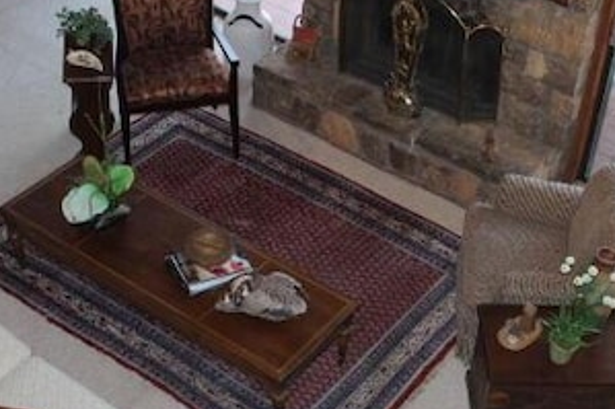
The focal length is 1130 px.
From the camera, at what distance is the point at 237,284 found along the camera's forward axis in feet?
18.0

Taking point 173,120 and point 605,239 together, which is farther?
point 173,120

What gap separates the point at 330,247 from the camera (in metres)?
6.59

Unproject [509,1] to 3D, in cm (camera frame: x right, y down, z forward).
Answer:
(115, -117, 639)

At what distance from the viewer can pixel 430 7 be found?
22.2ft

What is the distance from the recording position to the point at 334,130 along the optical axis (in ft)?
23.8

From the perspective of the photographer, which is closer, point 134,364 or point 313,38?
point 134,364

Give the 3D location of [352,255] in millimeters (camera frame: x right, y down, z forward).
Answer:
(264, 299, 6543)

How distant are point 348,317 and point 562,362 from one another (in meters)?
1.07

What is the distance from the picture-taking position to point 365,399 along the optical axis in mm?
5727

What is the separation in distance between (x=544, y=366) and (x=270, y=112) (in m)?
3.08

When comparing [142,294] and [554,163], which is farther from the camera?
[554,163]

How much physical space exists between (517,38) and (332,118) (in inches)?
53.3

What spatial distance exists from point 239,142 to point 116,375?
195cm

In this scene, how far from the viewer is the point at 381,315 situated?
6.19m

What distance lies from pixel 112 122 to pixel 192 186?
0.67m

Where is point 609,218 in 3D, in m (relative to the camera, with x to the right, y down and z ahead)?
(1.45, 0.07, 5.31)

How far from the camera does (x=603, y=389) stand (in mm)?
5153

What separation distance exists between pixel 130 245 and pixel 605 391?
2.48 m

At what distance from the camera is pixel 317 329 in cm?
544

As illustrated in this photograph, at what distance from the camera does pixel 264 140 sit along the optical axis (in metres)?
7.37
